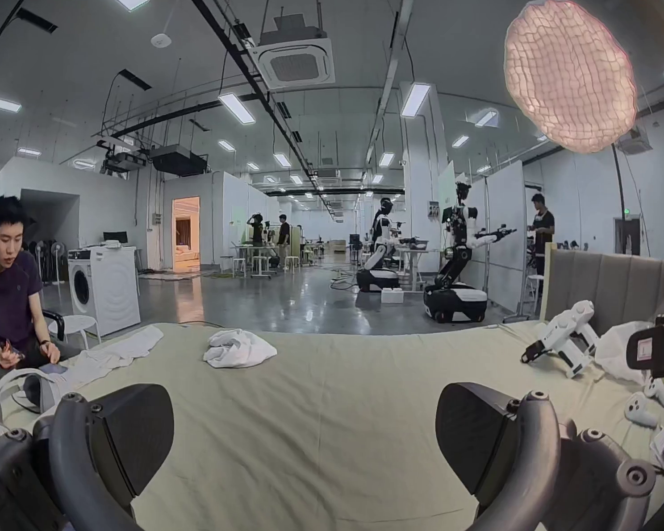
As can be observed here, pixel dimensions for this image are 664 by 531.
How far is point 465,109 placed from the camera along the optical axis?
5.615 meters

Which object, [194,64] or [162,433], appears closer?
[162,433]

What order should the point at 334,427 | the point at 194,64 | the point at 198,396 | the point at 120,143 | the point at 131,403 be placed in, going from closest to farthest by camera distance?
the point at 131,403 < the point at 334,427 < the point at 198,396 < the point at 194,64 < the point at 120,143

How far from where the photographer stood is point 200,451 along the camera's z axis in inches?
13.36

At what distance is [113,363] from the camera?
0.562m

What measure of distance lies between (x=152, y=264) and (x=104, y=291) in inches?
209.63

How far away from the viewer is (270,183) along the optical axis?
294.29 inches

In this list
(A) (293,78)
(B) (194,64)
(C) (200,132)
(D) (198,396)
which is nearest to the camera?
(D) (198,396)

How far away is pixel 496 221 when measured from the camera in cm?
289.9

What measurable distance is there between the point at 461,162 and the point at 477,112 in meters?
1.608

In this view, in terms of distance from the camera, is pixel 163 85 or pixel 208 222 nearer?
pixel 163 85

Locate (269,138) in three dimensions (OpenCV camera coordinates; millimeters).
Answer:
(-1817, -3869, 6861)

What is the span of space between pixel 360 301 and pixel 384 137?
5.189m

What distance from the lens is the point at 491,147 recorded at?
6.299 metres

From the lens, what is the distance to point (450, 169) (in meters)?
3.606

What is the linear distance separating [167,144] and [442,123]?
25.043 feet

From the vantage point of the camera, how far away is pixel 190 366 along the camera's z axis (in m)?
0.666

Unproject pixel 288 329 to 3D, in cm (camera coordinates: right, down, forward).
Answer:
(-44.1, 66.4, 251.2)

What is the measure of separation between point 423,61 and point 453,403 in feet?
20.670

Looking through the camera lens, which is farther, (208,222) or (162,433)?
(208,222)

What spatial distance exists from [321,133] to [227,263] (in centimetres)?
478.7

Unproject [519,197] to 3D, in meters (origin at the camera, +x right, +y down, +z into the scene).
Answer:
(2.121, -0.737, 2.286)

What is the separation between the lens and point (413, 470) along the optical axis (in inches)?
12.87
